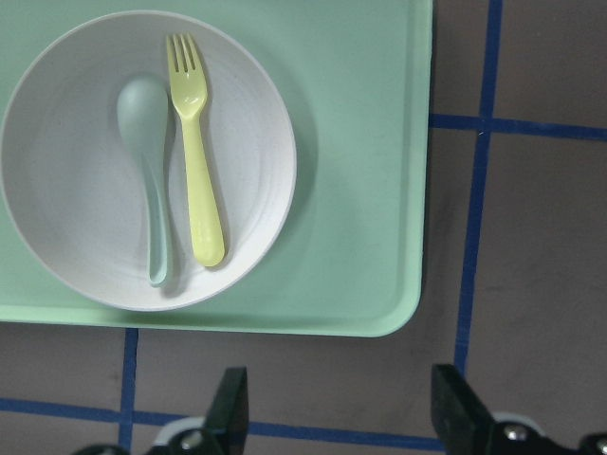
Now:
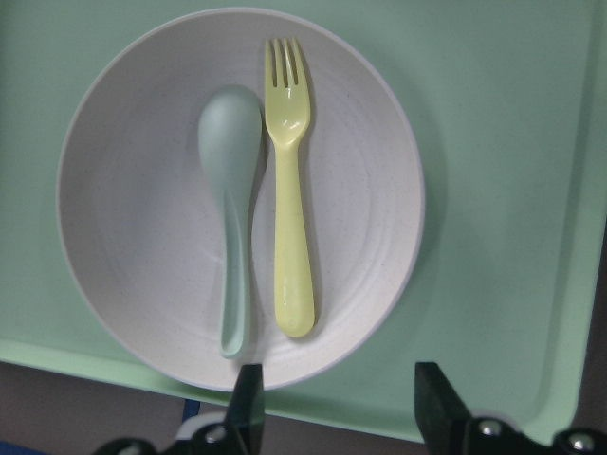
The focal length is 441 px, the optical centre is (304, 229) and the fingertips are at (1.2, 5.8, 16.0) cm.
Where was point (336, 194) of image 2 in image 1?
[233, 153]
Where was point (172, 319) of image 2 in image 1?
[108, 265]
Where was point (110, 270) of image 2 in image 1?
[51, 230]
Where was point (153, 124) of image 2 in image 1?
[78, 106]
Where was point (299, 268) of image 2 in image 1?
[209, 211]
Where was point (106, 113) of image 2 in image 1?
[38, 98]
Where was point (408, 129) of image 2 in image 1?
[280, 100]
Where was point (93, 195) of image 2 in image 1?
[30, 168]
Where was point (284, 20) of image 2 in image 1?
[179, 19]
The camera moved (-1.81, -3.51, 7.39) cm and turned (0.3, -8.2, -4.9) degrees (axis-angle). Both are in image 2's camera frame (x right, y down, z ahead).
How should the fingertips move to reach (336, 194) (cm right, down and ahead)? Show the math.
In image 1: (233, 153)
Lens distortion: small
With the camera's turn undone = (233, 153) rotated by (-0.3, 8.2, 4.9) degrees = (303, 153)
Disparity in y = 153 - 194 = -41 px
Pixels from centre = 153 - 229 = -76 px
Depth = (focal length × move down - pixels from centre × move ahead) / disparity = (441 × (-3.51) - (-76) × 7.39) / (-41) = (-1547.91 - (-561.64)) / (-41) = -986.27 / (-41) = 24.1 cm
Right of the camera = (x - centre x) × depth / focal length = (336 - 304) × 24.1 / 441 = 1.7 cm
Down from the camera = (y - centre y) × depth / focal length = (194 - 229) × 24.1 / 441 = -1.9 cm
Offset = (right, down, depth) - fingertips = (1.7, -1.9, 24.1) - (1.2, 5.8, 16.0) = (0.5, -7.7, 8.1) cm
Would the fingertips close on that exact spot? no
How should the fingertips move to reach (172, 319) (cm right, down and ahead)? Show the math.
In image 1: (108, 265)
Lens distortion: small
With the camera's turn undone = (108, 265) rotated by (-0.3, 8.2, 4.9) degrees = (177, 252)
Disparity in y = 252 - 319 = -67 px
Pixels from centre = 252 - 229 = 23 px
Depth = (focal length × move down - pixels from centre × move ahead) / disparity = (441 × (-3.51) - 23 × 7.39) / (-67) = (-1547.91 - 169.97) / (-67) = -1717.88 / (-67) = 25.6 cm
Right of the camera = (x - centre x) × depth / focal length = (172 - 304) × 25.6 / 441 = -7.7 cm
Down from the camera = (y - centre y) × depth / focal length = (319 - 229) × 25.6 / 441 = 5.2 cm
Offset = (right, down, depth) - fingertips = (-7.7, 5.2, 25.6) - (1.2, 5.8, 16.0) = (-8.9, -0.6, 9.6) cm
Would the fingertips close on that exact spot? no
